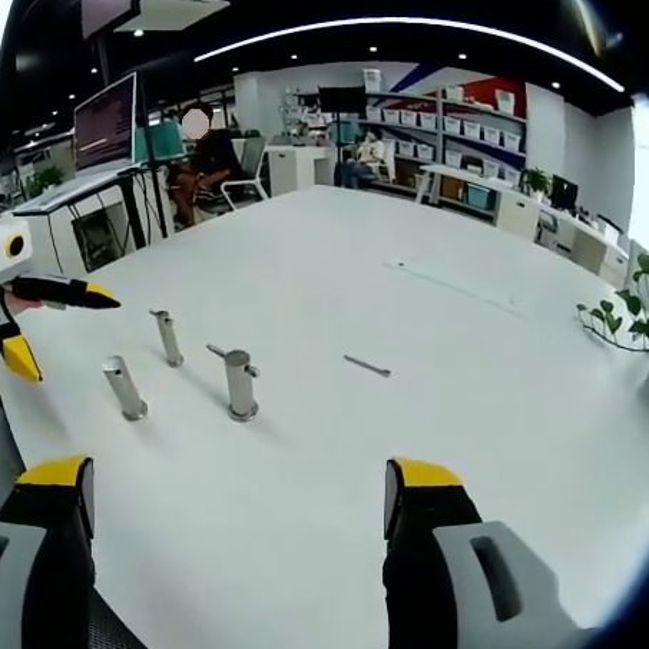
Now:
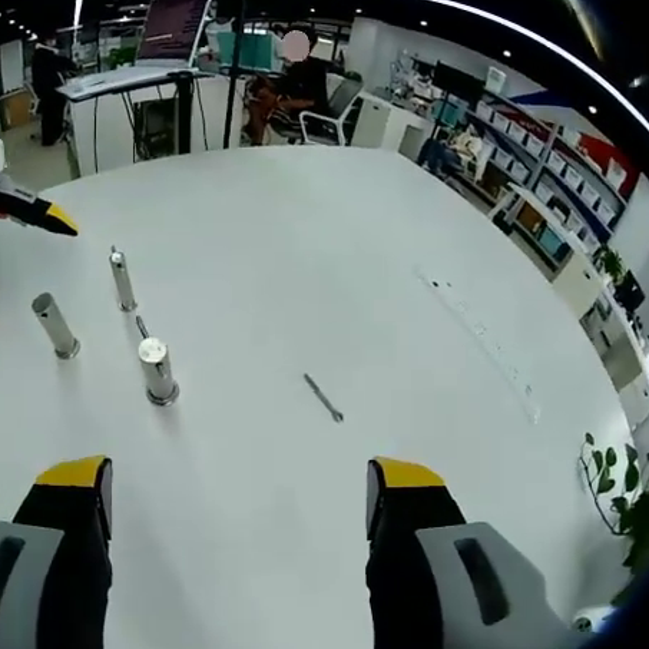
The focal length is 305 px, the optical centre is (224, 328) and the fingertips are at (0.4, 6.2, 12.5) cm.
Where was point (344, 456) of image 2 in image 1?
[407, 398]
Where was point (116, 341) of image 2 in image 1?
[181, 389]
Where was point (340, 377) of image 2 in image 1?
[372, 345]
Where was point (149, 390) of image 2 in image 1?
[234, 411]
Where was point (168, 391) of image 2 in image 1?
[250, 407]
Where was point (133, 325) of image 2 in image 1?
[191, 372]
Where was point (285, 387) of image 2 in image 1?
[336, 369]
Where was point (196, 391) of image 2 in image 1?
[273, 398]
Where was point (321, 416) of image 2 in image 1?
[374, 379]
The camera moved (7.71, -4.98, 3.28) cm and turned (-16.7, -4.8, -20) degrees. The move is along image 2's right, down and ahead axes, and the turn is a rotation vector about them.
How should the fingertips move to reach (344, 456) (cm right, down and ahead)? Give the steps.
In image 1: (407, 398)
Lens distortion: too large to triangulate
Estimated depth: about 21.5 cm
Right of the camera: about 9.6 cm
Down from the camera: about 10.2 cm
From the fingertips = (right, down, depth) - fingertips = (9.6, 10.2, 21.5) - (0.4, 6.2, 12.5) = (9.2, 4.0, 9.0) cm
If I closed now, would that point be between the fingertips? no
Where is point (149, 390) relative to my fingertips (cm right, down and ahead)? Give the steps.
In image 1: (234, 411)
Lens distortion: small
Without the rotation = (234, 411) rotated by (16.7, 4.8, 20) degrees = (246, 325)
Shift in x = 246 - 149 = 97 px
Pixels from centre = 246 - 224 = 22 px
Depth = (focal length * move right - pixels from centre * move ahead) / shift = (305 * 7.71 - 22 * 3.28) / 97 = (2351.55 - 72.16) / 97 = 2279.39 / 97 = 23.5 cm
Right of the camera: about -6.0 cm
Down from the camera: about 4.9 cm
From the fingertips = (right, down, depth) - fingertips = (-6.0, 4.9, 23.5) - (0.4, 6.2, 12.5) = (-6.4, -1.3, 11.0) cm
If I closed now, would that point be between the fingertips? no
